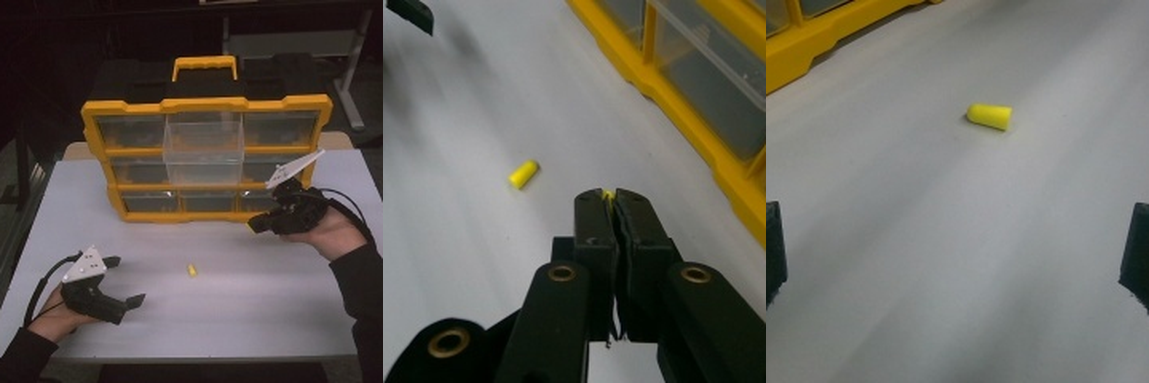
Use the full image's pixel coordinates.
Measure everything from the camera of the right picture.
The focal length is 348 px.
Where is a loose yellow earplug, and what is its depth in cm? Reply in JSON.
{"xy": [990, 117], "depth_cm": 19.9}
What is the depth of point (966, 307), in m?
0.139
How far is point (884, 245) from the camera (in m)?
0.155
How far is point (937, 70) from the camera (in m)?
0.239
